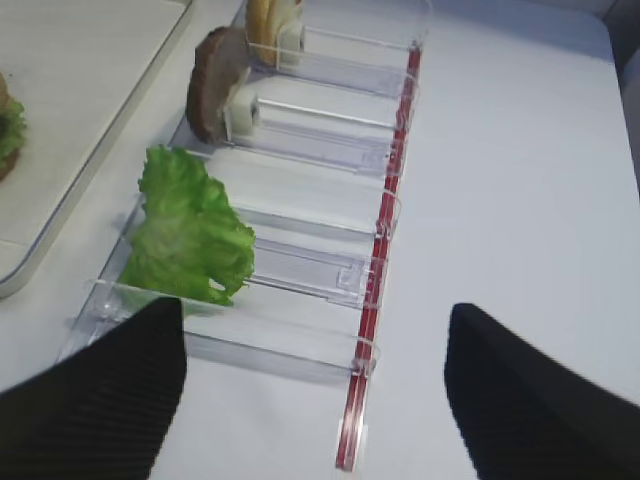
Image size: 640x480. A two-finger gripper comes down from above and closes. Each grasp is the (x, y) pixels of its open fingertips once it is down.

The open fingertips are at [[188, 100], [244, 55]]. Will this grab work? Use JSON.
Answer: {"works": false, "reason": "too_narrow"}

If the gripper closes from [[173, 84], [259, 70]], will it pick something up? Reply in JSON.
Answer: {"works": true}

